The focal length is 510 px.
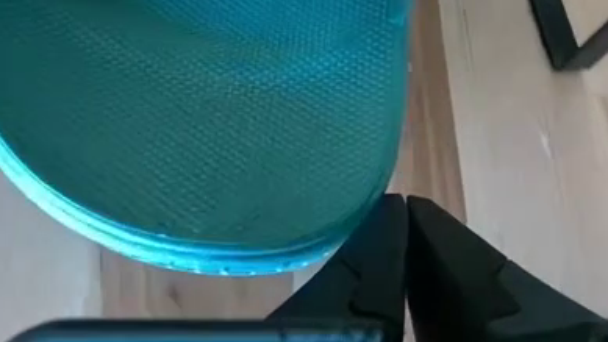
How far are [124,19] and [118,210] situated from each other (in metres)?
0.043

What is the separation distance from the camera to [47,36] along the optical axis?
11.1 centimetres

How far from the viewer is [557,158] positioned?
136 mm

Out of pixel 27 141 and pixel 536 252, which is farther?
pixel 536 252

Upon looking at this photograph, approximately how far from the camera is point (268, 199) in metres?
0.108

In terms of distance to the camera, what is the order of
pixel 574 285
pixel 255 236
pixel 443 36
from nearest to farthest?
pixel 255 236
pixel 574 285
pixel 443 36

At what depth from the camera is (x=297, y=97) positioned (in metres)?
0.115

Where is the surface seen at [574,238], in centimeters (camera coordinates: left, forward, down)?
(-7.2, 12.9, 1.8)

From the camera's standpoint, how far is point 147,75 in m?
0.113

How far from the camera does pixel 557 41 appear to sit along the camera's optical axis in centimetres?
14.8

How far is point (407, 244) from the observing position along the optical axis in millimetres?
82

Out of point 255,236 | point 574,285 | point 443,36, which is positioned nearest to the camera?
point 255,236

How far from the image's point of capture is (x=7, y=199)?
0.400 ft

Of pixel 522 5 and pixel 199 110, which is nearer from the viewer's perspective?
pixel 199 110

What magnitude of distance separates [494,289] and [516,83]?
0.319 feet

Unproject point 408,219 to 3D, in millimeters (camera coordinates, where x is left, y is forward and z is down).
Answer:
(-19, 90, 9)

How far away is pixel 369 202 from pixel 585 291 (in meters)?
0.064

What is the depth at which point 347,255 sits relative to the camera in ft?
0.246

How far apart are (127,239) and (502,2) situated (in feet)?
0.417

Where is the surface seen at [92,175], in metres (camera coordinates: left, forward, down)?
(0.041, 0.105, 0.001)

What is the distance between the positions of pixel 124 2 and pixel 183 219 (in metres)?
0.051

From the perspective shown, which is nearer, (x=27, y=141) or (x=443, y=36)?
(x=27, y=141)

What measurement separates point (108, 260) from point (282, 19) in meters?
0.067
